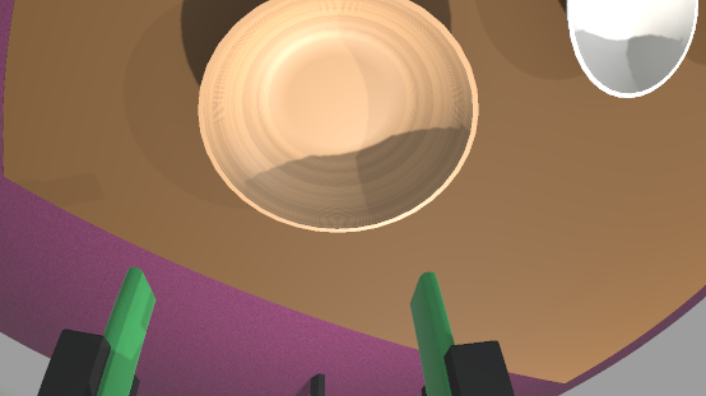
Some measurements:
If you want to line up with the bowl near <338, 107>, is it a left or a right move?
I'm going with right.

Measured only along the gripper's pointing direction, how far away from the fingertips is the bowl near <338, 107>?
About 4.1 in.

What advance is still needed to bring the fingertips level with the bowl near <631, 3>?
I'd say 3.8 in.

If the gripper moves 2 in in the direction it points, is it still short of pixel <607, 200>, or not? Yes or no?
yes

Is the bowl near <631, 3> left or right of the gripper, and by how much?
It's 7.9 in right.

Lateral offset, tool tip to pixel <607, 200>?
That's 10.1 in right.

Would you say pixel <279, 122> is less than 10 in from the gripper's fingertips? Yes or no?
yes

